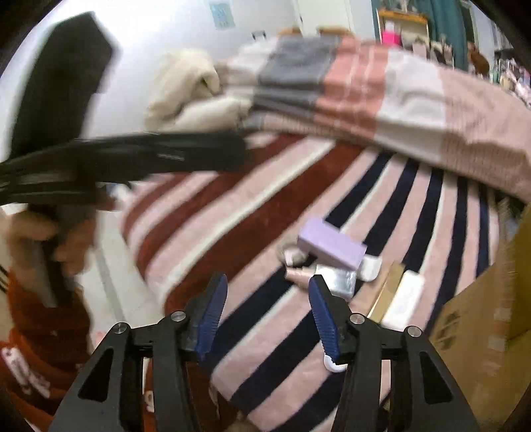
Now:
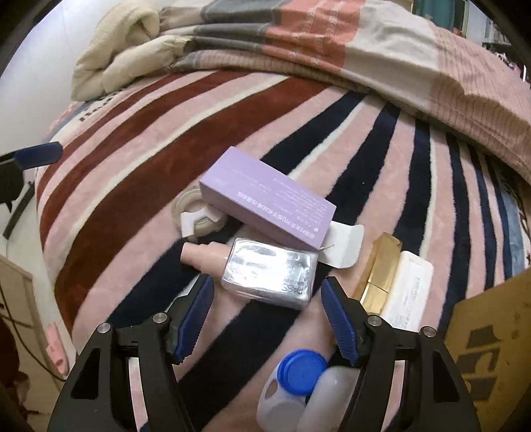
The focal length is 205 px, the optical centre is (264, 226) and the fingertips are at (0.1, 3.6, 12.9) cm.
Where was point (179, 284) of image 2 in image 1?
[281, 291]
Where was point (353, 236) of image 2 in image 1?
[376, 263]
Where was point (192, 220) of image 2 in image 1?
[291, 256]
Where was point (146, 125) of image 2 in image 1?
[234, 182]
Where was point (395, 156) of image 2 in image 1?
[410, 208]
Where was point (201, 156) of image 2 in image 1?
[286, 215]
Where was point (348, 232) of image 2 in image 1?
[374, 261]
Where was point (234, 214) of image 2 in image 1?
[312, 253]
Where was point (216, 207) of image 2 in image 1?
[303, 249]
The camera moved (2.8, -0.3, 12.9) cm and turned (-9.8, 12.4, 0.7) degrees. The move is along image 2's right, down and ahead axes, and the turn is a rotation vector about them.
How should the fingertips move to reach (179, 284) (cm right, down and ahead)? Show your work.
In image 1: (281, 291)
Lens distortion: too large to triangulate
Estimated depth ≈ 13.0 cm
Right of the camera ≈ -5.9 cm
Down from the camera ≈ 4.0 cm
From the fingertips = (right, down, depth) - fingertips = (-5.9, 4.0, 13.0) - (0.1, 3.6, 12.9) = (-6.0, 0.4, 0.1) cm
Is that point where the fingertips would close? no
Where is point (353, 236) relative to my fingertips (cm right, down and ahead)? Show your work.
In image 1: (376, 263)
Lens distortion: too large to triangulate
Estimated depth ≈ 13.8 cm
Right of the camera ≈ 6.4 cm
Down from the camera ≈ 0.7 cm
From the fingertips = (right, down, depth) - fingertips = (6.4, 0.7, 13.8) - (0.1, 3.6, 12.9) = (6.3, -2.9, 0.9) cm
Is that point where the fingertips would close? no
